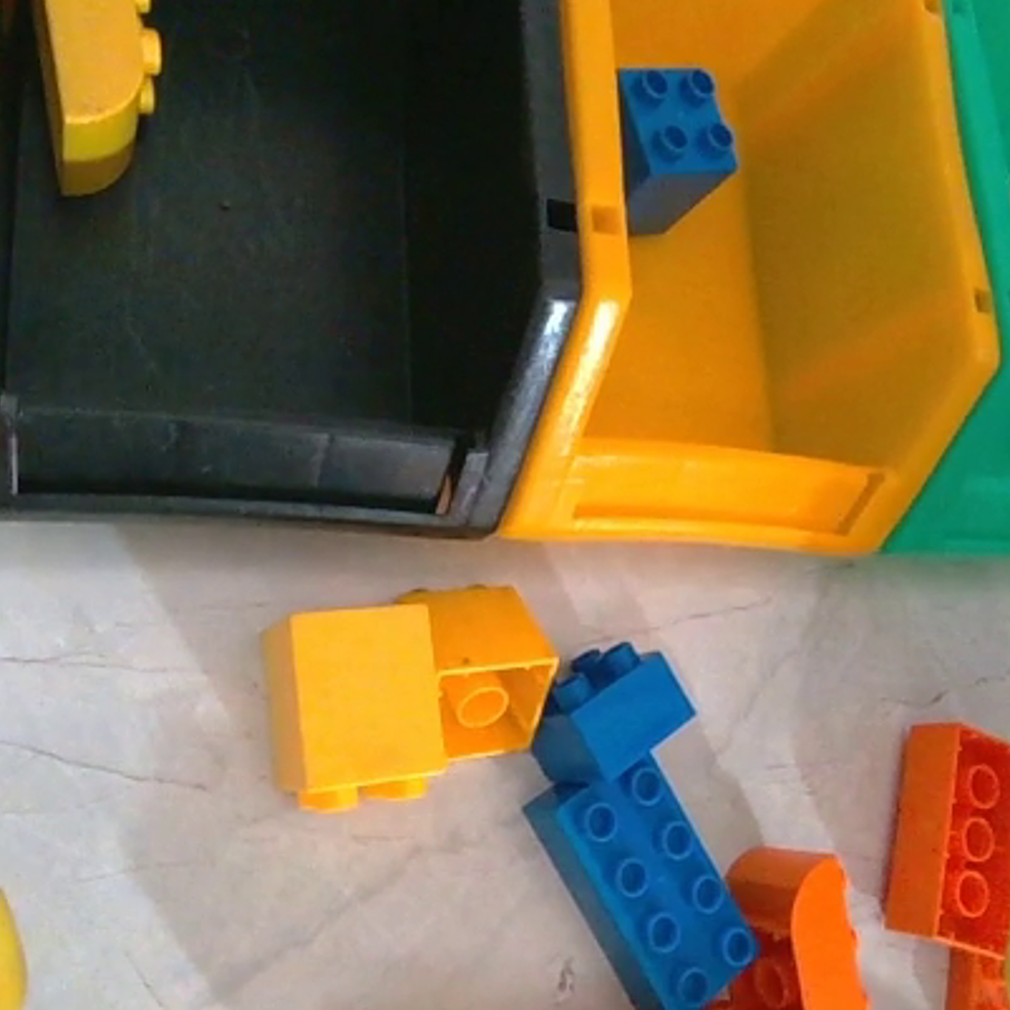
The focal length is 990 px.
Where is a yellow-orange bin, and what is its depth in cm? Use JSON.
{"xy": [797, 230], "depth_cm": 30.7}
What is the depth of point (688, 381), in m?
0.305
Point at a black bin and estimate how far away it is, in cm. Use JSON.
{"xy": [268, 205], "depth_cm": 25.8}
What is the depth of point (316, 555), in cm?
24.9
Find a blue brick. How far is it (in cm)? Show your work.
Pixel: (676, 134)
Opposite edges: (674, 68), (684, 216)
Apparent span = √((684 − 674)² + (216 − 68)²) = 148 px
Real span ≈ 4.0 cm
Depth = focal length × real span ÷ apparent span = 990 × 4.0 ÷ 148 = 26.8 cm
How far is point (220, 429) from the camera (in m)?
0.200
